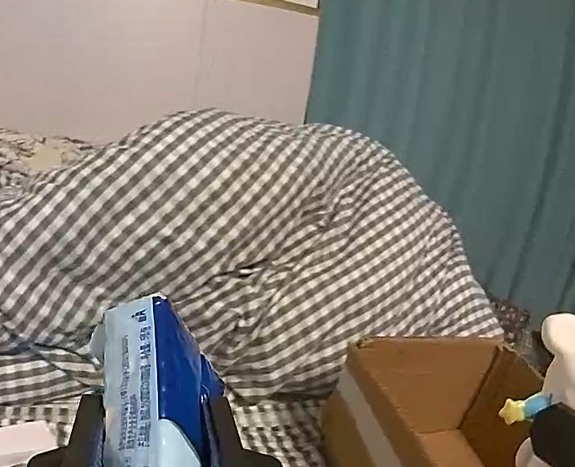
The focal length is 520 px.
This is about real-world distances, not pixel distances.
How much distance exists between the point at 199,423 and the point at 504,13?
2034 mm

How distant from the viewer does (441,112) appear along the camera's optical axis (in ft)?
5.798

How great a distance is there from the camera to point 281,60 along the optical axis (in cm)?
142.4

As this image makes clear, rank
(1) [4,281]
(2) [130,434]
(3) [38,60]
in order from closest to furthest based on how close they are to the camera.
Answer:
1. (2) [130,434]
2. (1) [4,281]
3. (3) [38,60]

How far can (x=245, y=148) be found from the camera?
24.46 inches

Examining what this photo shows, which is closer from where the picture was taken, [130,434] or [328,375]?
[130,434]

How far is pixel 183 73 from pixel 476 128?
3.723 feet

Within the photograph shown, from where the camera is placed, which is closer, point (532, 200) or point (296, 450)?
point (296, 450)

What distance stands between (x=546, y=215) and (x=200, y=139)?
2.045 metres

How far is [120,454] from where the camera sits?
0.304ft

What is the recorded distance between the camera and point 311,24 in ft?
4.658

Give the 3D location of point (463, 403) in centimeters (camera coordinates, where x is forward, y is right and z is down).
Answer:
(62.1, 23.9, 20.9)

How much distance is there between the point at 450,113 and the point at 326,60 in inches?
21.75

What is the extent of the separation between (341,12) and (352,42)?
0.323ft

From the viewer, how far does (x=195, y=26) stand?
1.299 m

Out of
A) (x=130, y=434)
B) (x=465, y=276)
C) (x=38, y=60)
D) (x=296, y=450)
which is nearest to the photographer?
(x=130, y=434)

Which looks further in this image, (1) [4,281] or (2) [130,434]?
(1) [4,281]

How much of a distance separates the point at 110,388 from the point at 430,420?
1.946 feet

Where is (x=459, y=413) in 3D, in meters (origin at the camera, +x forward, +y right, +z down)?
(0.627, 0.237, 0.226)

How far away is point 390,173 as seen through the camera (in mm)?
799

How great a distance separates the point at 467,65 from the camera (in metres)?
1.741

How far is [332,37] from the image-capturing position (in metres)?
1.499

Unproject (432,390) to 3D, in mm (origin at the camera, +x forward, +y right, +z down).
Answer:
(591, 183, 182)
